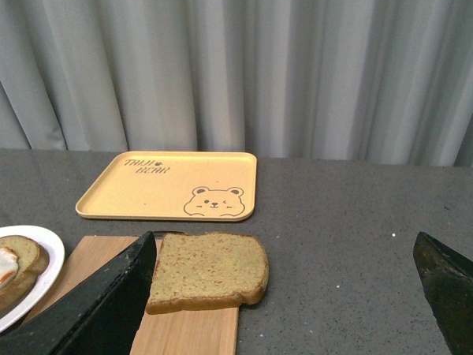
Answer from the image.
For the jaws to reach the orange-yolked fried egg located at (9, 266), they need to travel 29.7 cm to the left, 21.5 cm down and 18.6 cm forward.
